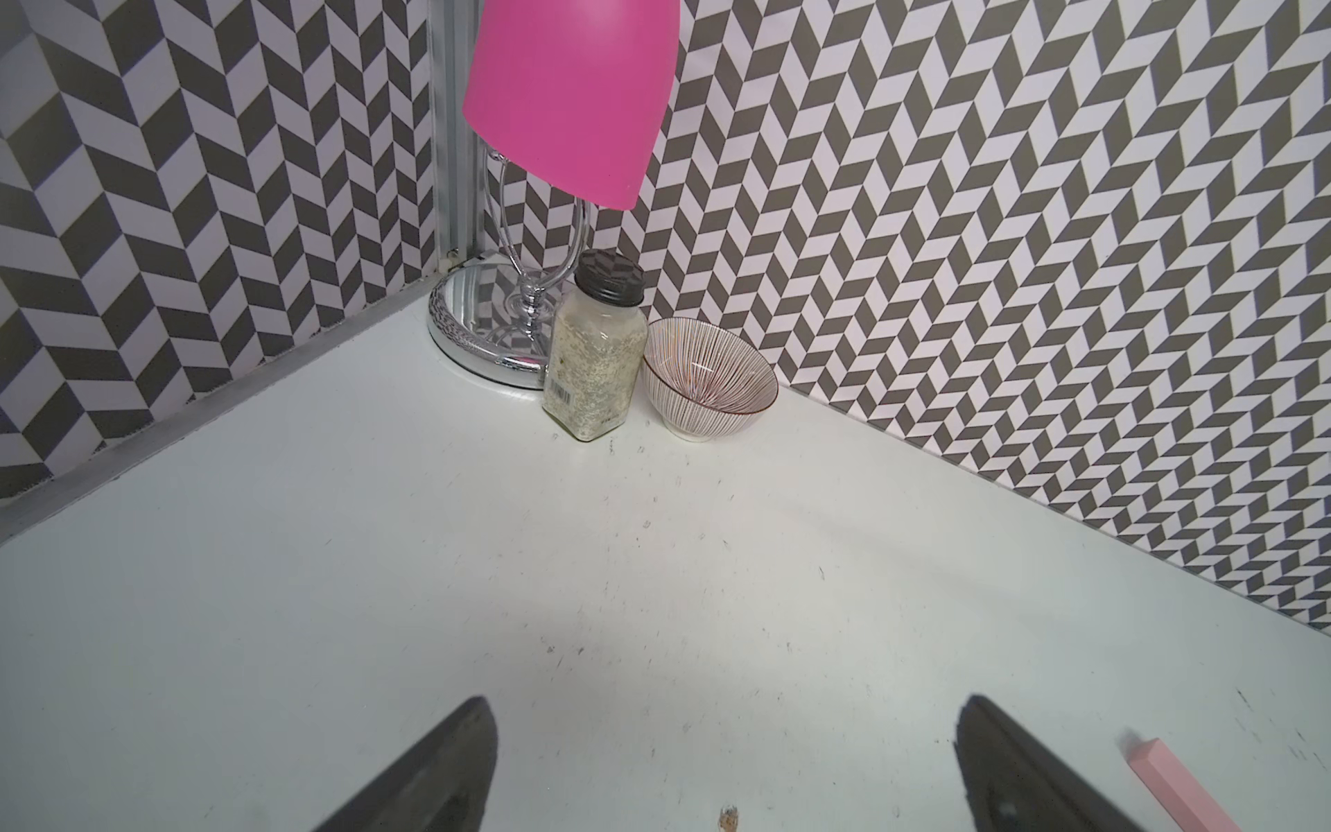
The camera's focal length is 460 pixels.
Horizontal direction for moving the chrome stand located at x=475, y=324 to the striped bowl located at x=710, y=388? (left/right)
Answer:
right
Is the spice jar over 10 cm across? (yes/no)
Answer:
no
